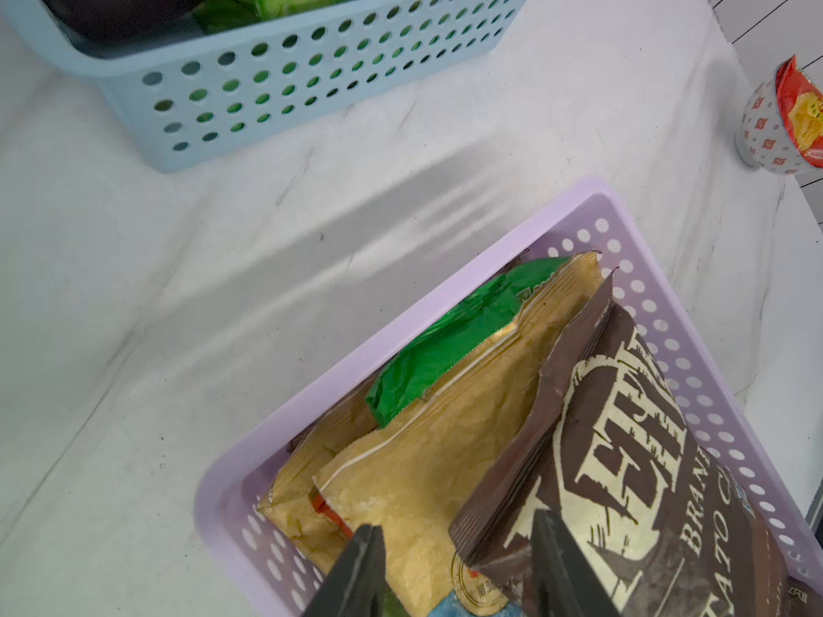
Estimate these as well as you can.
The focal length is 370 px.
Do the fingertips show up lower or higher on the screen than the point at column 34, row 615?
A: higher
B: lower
A
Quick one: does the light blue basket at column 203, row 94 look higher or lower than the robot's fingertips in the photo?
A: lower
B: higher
B
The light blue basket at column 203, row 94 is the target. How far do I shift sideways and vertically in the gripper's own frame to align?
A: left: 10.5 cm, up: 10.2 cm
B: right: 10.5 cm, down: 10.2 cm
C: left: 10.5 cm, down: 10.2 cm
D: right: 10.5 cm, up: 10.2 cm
A
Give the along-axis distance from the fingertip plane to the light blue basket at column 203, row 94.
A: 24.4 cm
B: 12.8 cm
B
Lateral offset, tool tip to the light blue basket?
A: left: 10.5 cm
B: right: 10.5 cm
A
